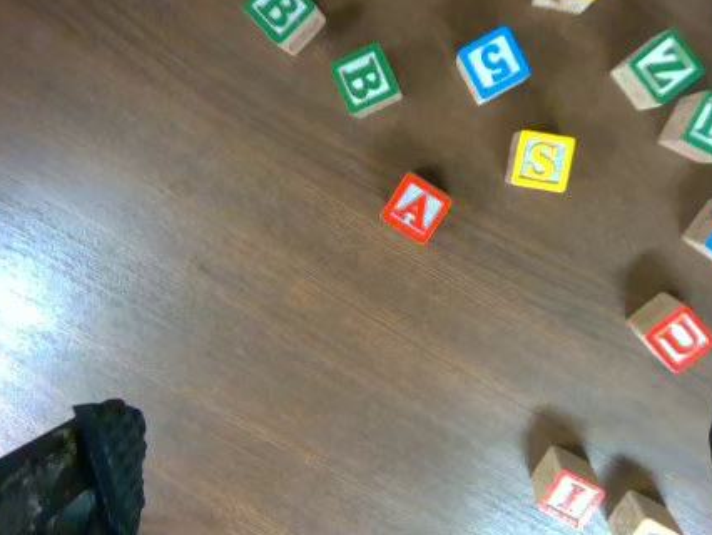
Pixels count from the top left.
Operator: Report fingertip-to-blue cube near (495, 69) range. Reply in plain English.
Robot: roughly 23.7 cm
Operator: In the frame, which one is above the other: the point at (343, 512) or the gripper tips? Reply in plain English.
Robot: In the frame, the gripper tips are above the point at (343, 512).
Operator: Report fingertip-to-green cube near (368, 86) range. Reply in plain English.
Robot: roughly 23.4 cm
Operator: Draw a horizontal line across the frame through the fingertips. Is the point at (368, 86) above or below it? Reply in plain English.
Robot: In the frame, the point at (368, 86) is above the fingertips.
